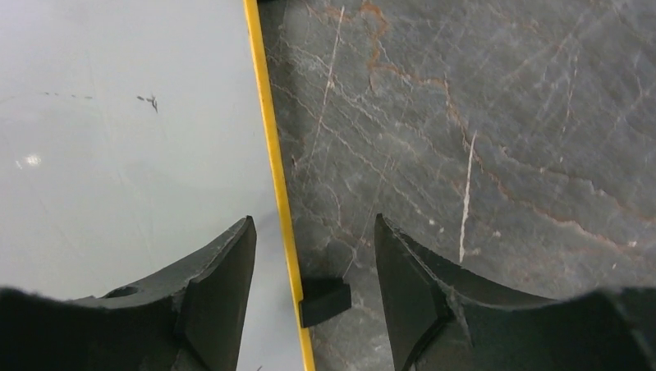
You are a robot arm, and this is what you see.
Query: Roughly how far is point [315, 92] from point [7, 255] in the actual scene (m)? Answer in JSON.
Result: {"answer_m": 0.201}
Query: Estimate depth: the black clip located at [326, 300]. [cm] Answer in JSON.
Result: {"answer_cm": 18.0}
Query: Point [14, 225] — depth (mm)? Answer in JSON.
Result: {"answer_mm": 195}
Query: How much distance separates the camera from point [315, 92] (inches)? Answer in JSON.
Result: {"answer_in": 7.0}
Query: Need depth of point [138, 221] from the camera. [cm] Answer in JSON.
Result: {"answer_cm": 19.5}
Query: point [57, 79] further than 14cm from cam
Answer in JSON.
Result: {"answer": true}
